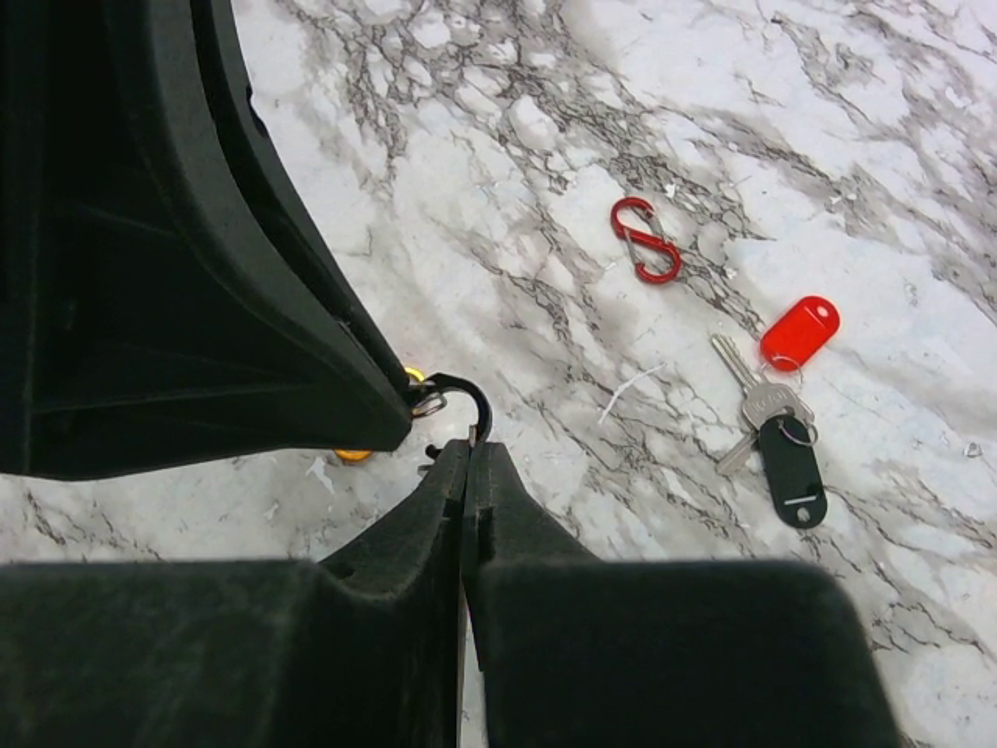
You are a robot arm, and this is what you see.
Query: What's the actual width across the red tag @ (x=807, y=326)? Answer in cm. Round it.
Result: About 2 centimetres
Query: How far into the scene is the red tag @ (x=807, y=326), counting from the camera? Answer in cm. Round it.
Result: About 29 centimetres
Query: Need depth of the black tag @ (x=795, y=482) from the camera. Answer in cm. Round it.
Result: About 26 centimetres
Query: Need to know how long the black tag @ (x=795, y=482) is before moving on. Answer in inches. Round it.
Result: About 2 inches
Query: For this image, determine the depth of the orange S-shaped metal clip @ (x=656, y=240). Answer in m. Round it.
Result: About 0.30 metres
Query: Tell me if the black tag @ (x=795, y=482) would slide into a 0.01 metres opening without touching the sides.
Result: No
